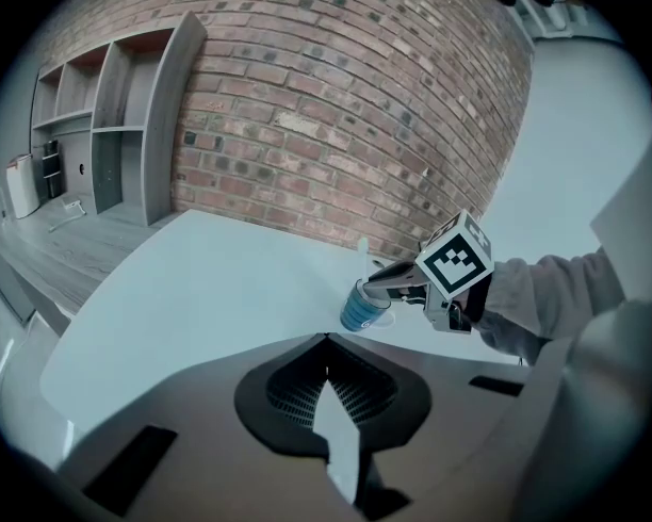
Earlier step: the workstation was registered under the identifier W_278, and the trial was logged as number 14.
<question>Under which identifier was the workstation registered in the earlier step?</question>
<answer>The workstation was registered under the identifier W_278.</answer>
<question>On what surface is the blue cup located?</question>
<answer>The blue cup is on the white table.</answer>
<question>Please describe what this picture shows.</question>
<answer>The picture shows a fisheye view from a gripper above a white table beside a brick wall, where a person's arm with a second, marker-bearing gripper reaches towards a blue cup, with grey shelving in the background.</answer>
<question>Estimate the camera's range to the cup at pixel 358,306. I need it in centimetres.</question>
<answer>26.6</answer>
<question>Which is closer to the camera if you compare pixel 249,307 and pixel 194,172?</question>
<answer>pixel 249,307</answer>
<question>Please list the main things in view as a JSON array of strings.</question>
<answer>["white table", "blue cup", "gripper with a cube of black-and-white markers", "person's arm in a grey sleeve", "brick wall", "grey shelving unit", "wooden countertop", "black gripper jaws"]</answer>
